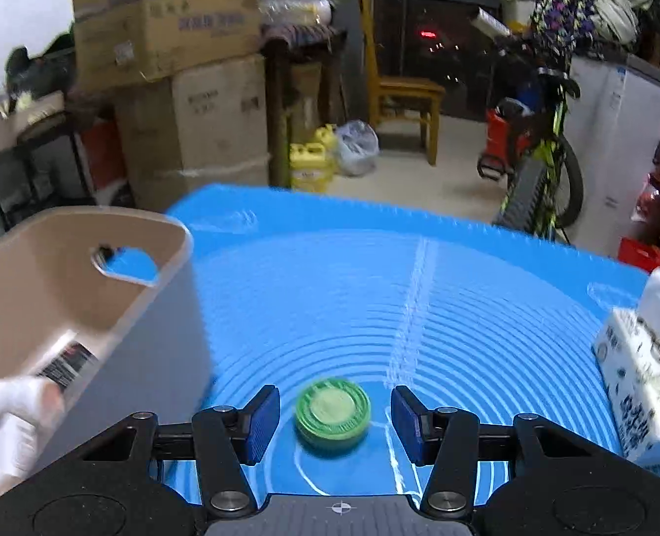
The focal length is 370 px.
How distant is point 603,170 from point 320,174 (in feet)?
3.557

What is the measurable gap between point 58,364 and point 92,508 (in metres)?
0.276

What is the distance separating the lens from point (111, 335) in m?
0.286

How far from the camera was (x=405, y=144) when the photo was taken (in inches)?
84.32

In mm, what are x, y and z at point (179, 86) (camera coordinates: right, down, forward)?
(-349, -431, 733)

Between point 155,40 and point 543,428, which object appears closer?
point 543,428

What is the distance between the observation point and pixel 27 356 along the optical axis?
0.243 metres

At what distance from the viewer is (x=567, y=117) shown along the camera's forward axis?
1349mm

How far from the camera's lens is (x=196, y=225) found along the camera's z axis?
45.2 centimetres

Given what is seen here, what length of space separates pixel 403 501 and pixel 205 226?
1.448 ft

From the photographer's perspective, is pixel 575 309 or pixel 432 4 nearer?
pixel 575 309

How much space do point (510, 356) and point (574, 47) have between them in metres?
1.271

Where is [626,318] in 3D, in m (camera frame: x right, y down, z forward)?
(0.253, 0.035, 0.237)

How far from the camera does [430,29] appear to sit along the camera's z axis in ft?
7.900

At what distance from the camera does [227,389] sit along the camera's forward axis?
10.05 inches

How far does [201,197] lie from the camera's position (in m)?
0.518

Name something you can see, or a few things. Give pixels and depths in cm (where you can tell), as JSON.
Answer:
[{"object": "bin", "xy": [48, 279], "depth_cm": 26.1}, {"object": "round green tin", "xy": [333, 417], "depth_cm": 21.7}, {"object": "tissue pack", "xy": [659, 368]}, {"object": "blue mat", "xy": [393, 284], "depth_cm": 35.3}]

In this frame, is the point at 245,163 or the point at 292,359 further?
the point at 245,163
